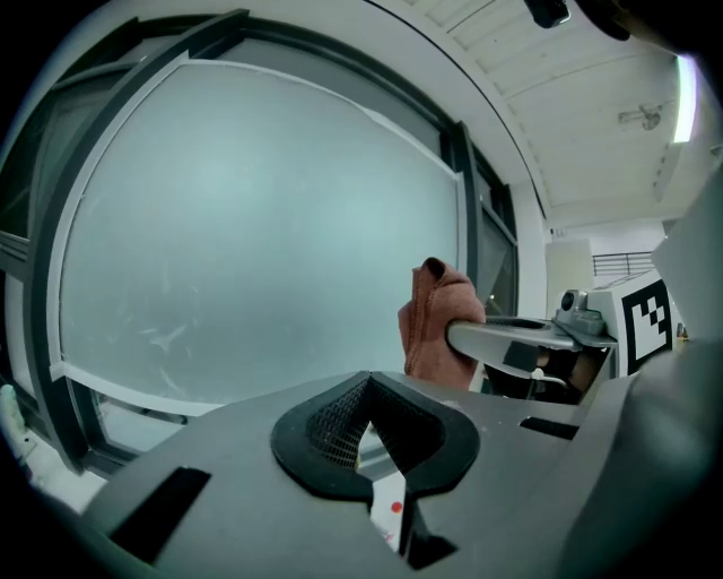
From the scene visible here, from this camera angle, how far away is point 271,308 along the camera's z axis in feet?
1.371

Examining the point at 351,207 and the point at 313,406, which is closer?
the point at 313,406

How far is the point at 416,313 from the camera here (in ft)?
0.530

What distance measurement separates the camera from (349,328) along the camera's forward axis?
1.742ft

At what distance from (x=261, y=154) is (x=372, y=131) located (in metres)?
0.482

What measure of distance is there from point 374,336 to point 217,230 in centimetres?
56.8

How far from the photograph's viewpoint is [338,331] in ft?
1.679

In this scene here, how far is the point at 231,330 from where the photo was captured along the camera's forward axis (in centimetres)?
36.4

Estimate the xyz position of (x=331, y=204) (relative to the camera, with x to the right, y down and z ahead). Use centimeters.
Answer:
(-10.1, -26.7, 50.3)

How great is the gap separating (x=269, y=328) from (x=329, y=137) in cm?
67.0

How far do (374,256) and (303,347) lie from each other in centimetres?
37.2

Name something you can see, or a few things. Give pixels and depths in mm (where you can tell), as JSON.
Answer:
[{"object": "glass", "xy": [260, 226]}, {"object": "cloth", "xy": [435, 323], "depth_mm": 148}]

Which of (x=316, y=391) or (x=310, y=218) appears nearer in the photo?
(x=316, y=391)

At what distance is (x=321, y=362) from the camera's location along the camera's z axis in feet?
1.588

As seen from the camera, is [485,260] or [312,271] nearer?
[312,271]

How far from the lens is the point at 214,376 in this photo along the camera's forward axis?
33.2 centimetres

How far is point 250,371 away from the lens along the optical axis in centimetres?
38.3

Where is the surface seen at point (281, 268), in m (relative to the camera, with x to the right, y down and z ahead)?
(-0.220, -0.053, 0.432)
